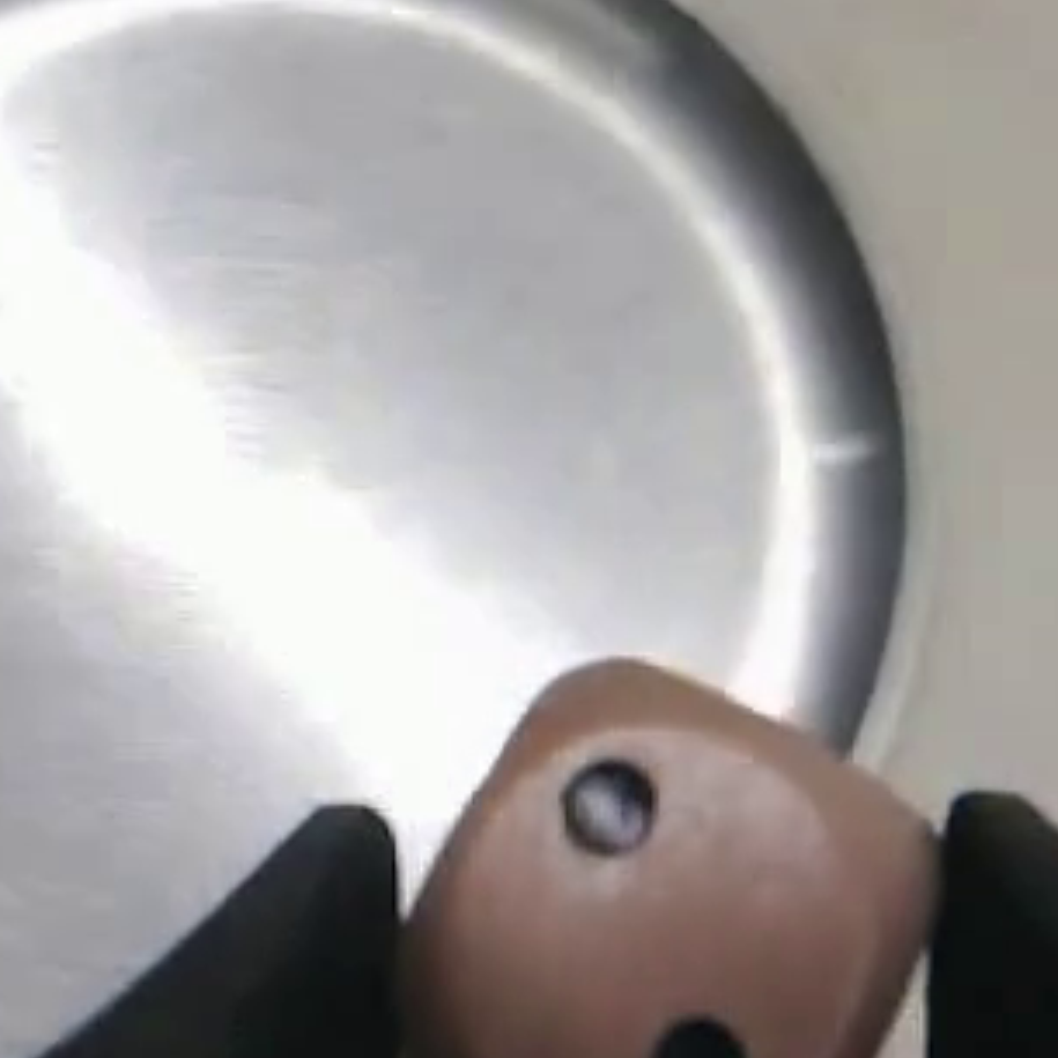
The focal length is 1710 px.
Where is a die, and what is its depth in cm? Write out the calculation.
Pixel: (664, 941)
Edges: (453, 840), (875, 1051)
Span in pixels = √((875 − 453)² + (1051 − 840)²) = 472 px
Physical span ≈ 2.9 cm
Distance from the camera = focal length × physical span / span in pixels = 1710 × 2.9 / 472 = 10.5 cm
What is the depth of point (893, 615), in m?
0.308
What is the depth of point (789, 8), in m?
0.346
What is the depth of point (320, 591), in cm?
31.2
